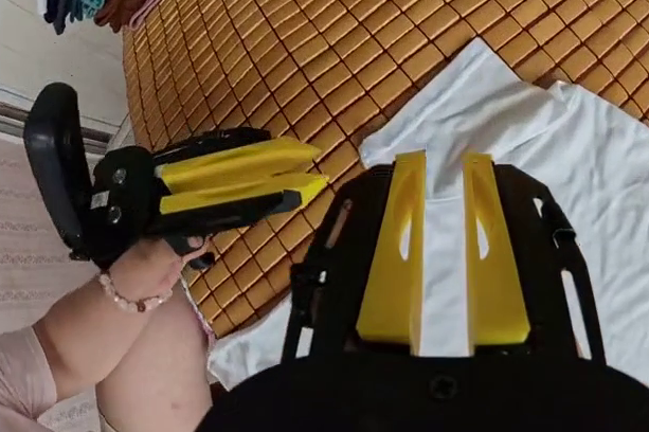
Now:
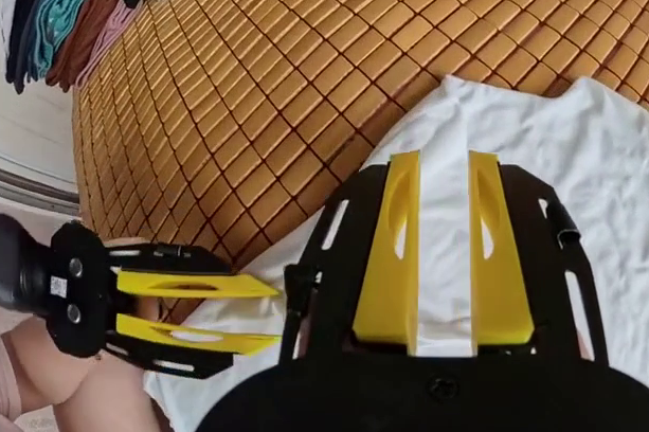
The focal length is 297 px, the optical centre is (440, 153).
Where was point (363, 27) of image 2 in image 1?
[499, 12]
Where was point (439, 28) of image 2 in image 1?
[571, 28]
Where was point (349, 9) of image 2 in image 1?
out of view
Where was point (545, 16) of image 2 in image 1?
out of view
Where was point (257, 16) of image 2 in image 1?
out of view
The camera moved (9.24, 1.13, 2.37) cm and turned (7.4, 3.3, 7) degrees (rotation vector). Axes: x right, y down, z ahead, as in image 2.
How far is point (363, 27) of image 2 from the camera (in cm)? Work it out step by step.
Match in image 1: (499, 12)
Lens distortion: too large to triangulate
Depth ≈ 24.2 cm
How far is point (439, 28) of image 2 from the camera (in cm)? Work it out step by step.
Match in image 1: (571, 28)
Lens distortion: too large to triangulate
Depth ≈ 23.8 cm
